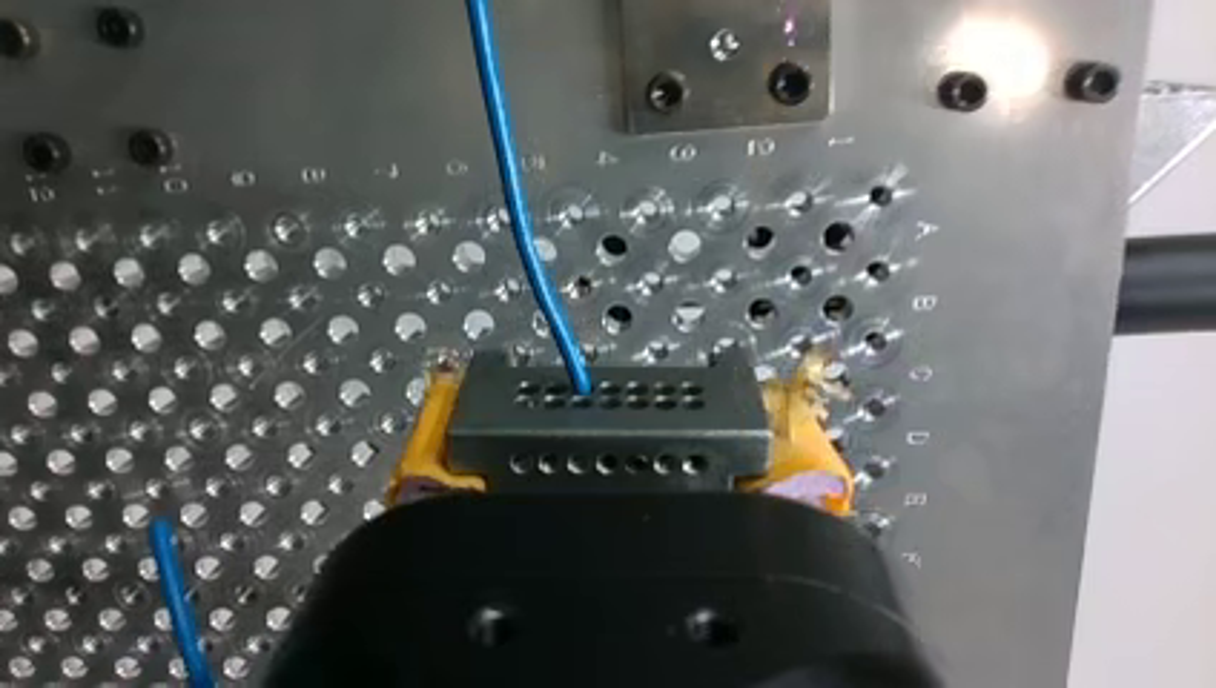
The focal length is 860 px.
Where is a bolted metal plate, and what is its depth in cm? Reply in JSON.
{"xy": [727, 67], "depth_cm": 21.1}
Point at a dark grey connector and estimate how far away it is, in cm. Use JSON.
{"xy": [603, 391], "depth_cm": 12.2}
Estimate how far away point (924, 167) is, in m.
0.220
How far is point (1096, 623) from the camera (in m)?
0.305
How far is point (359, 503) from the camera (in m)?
0.270
